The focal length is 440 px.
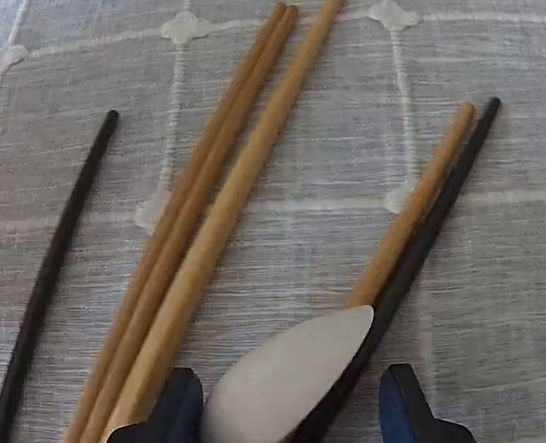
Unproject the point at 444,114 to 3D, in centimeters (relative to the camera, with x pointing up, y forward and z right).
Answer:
(3.2, 14.0, 5.0)

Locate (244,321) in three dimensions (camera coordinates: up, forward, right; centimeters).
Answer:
(-2.5, 12.6, -0.7)

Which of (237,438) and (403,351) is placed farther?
(403,351)

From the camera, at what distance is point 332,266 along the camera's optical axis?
128mm

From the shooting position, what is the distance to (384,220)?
0.131 meters

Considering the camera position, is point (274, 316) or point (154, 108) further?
point (154, 108)

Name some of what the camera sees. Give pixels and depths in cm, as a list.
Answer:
- black chopstick (443,200): 13.0 cm
- white spoon (287,388): 9.9 cm

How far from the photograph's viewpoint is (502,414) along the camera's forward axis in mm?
109

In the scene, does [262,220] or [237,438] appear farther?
[262,220]

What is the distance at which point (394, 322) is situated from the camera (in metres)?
0.121

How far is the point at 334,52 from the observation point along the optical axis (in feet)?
0.500

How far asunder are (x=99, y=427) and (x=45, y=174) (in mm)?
79

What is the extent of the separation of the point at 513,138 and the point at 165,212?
0.335 feet

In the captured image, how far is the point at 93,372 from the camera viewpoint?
12.3 cm

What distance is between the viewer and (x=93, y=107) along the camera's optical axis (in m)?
0.155

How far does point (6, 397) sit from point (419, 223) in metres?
0.124

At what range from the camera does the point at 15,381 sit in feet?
0.407

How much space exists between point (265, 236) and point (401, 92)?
2.34 inches
